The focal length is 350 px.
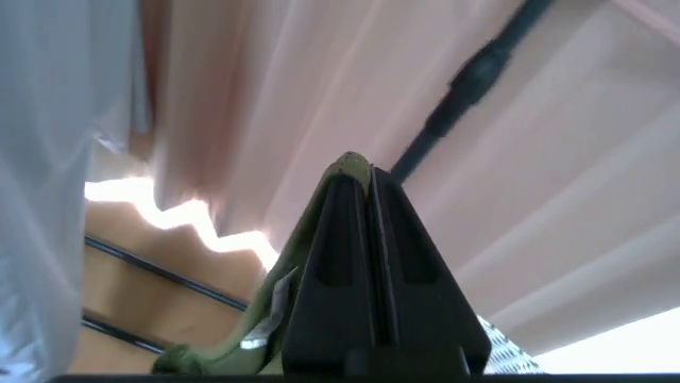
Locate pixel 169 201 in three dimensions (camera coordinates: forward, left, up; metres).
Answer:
(0.906, 0.441, -0.021)

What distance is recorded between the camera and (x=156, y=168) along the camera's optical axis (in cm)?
82.5

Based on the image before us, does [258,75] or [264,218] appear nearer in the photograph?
[258,75]

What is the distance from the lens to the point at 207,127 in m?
0.742

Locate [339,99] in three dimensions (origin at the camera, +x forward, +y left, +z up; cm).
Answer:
(62.6, -0.3, 16.9)

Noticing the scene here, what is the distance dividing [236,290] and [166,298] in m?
0.160

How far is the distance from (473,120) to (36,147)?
64.8 cm

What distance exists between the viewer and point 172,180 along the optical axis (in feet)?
2.826

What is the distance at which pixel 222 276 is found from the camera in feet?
2.883

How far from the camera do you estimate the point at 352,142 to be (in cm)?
67.4

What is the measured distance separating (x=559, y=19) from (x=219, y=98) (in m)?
0.592

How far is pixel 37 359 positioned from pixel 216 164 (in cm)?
47.0

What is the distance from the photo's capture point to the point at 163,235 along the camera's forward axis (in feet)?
2.874

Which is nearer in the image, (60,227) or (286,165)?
(60,227)

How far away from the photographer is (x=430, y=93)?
1.945ft

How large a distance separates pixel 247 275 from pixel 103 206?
1.279 feet

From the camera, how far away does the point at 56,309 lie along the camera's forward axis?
20.29 inches

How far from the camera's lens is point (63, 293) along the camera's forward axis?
524 millimetres

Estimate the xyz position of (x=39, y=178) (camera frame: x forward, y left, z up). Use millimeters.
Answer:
(404, 351, 18)

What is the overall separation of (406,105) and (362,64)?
0.107m
